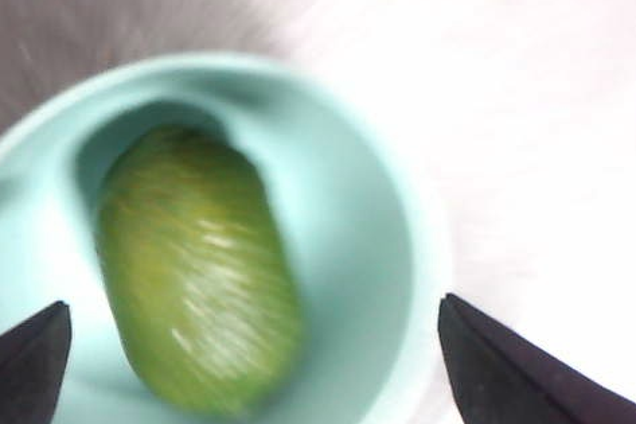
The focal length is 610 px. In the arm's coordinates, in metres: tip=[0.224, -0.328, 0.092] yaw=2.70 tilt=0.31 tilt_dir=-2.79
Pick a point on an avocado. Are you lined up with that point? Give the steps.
Avocado: pixel (198, 277)
Where the gripper would land: (236, 273)
Offset right in the picture ≈ -0.010 m
Offset up in the picture ≈ 0.000 m
Picture right, in the arm's axes = (cos(yaw), sin(yaw)) = (cos(2.70), sin(2.70)) = (-0.904, 0.427)
Picture up, in the arm's axes = (-sin(yaw), cos(yaw)) = (-0.427, -0.904)
Move = offset right × picture right + offset up × picture up = -0.010 × (-0.904, 0.427) + 0.000 × (-0.427, -0.904) = (0.009, -0.004) m
Goal = tip + move = (0.224, -0.328) + (0.009, -0.004) = (0.233, -0.332) m
Distance to move = √(0.009² + (-0.004)²) = 0.010 m
Lined up (within 0.02 m)? 0.010 < 0.02, so yes
